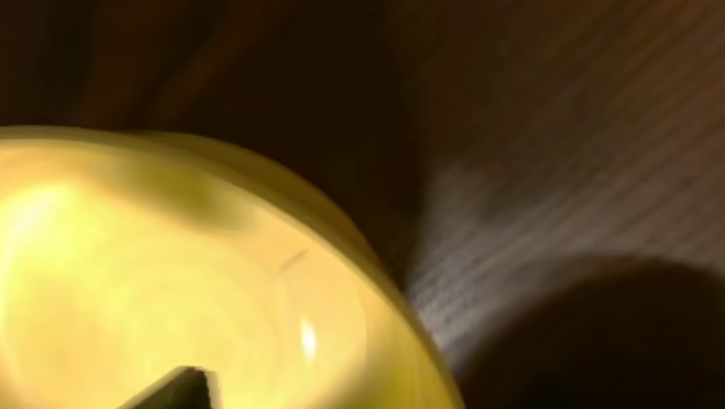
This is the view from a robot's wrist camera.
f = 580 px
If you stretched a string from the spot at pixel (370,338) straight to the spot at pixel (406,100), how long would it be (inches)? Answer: approx. 2.1 in
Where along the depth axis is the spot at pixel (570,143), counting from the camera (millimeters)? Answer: approx. 117 mm
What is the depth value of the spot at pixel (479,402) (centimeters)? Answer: approx. 13.8 cm
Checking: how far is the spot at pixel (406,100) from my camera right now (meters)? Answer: approx. 0.115 m
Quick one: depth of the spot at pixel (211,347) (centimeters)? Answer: approx. 13.2 cm
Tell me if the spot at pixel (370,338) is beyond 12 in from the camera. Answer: no
